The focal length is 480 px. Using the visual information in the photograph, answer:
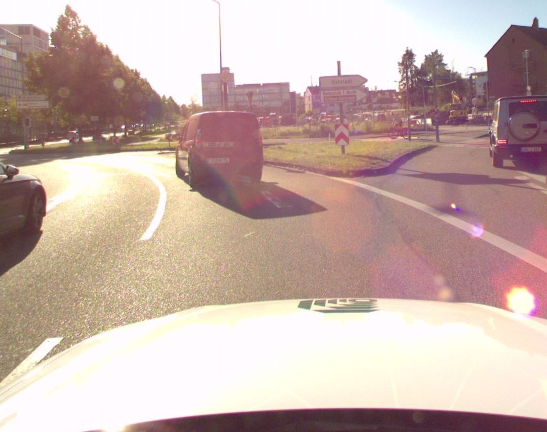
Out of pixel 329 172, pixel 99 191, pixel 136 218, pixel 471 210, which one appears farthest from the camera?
pixel 329 172

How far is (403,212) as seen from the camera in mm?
7372

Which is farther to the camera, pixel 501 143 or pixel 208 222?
pixel 501 143

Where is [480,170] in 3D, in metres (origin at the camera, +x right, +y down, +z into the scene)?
(5.36, -1.12, 12.01)

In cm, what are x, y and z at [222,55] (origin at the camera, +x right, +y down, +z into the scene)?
(-342, -1060, 3181)

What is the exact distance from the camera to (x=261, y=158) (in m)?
11.5

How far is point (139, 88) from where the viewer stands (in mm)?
72729

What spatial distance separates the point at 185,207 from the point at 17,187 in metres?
2.71

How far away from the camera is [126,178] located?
14.2 meters

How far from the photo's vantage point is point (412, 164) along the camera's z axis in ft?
46.4

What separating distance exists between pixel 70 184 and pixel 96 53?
143 ft

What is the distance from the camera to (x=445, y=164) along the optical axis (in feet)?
45.1

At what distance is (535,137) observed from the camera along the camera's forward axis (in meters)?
11.9

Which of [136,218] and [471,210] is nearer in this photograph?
[471,210]

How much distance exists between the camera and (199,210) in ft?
27.5

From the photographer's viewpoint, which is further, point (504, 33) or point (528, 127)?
point (504, 33)

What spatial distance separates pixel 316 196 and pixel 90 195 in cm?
498

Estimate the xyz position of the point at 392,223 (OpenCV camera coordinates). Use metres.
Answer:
(1.68, 0.10, 6.76)

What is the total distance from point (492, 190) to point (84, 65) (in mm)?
50075

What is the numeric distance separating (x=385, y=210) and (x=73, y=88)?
1940 inches

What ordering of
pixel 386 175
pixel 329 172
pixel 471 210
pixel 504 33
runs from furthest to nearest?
1. pixel 504 33
2. pixel 329 172
3. pixel 386 175
4. pixel 471 210

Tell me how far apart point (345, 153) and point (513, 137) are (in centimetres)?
566

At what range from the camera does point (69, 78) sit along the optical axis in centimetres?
4994
